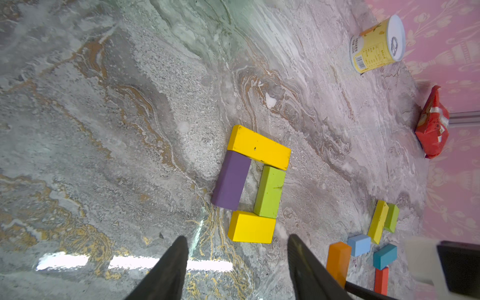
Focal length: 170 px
> how much to move the arm left or right and up or down so it lines up with the long yellow block at (247, 143)
Measure in metres.
Right 0.012 meters / up 0.002 meters.
> How far left/right must the TCP travel to sit in line with the light blue block at (359, 242), in metres?
Right 0.240 meters.
> What forward distance along the gripper's axis separates the fingertips from the purple block at (232, 177), in metres?
Approx. 0.095 meters.
> Lateral offset direction of the lime green block at (269, 194) relative to the TCP: left or right?
Right.
> What's the forward offset of the lime green block at (269, 194) from the fingertips along the tool axis, in metres?
Approx. 0.107 meters.
> How far is the purple block at (232, 177) laterally from where the fingertips are, in metres?
Left 0.006 meters.
